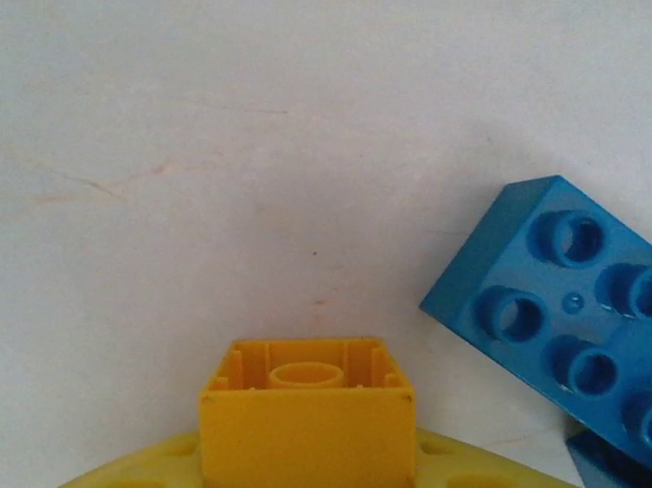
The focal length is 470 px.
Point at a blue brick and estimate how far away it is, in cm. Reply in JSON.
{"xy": [554, 288], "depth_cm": 7.8}
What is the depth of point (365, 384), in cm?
9.2
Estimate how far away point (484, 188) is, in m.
0.095
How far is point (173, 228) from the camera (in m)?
0.095
